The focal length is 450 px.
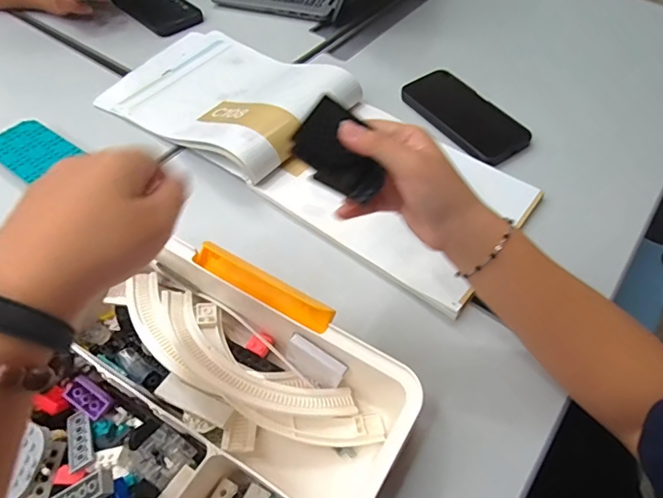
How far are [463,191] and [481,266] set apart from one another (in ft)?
0.18

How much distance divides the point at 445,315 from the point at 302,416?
15.7 centimetres

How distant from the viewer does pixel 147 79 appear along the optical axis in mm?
645

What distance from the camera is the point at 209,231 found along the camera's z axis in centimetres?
50.6

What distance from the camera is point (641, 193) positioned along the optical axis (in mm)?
651

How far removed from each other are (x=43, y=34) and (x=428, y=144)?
27.91 inches

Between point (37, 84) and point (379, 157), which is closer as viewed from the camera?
point (379, 157)

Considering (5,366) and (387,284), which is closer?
(5,366)

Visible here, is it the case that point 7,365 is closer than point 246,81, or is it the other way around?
point 7,365

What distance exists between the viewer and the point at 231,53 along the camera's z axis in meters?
0.66

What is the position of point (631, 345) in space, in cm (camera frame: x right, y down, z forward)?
(22.3, 7.2, 30.5)

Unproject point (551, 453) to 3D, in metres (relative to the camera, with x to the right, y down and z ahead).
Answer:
(0.172, 0.159, 0.327)

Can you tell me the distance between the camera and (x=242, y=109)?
21.38 inches

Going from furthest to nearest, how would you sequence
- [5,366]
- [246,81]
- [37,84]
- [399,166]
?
1. [37,84]
2. [246,81]
3. [399,166]
4. [5,366]

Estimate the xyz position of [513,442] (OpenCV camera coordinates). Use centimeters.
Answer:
(14.7, 15.6, 34.2)

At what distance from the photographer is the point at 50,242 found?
209mm

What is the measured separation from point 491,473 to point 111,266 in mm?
307

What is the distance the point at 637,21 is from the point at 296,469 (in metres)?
0.87

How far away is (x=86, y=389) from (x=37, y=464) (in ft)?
0.18

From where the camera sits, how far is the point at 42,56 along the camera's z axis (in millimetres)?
713

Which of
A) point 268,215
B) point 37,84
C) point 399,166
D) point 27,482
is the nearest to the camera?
point 399,166

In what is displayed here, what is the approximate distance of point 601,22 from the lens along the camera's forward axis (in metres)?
0.74

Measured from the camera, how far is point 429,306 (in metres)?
0.41
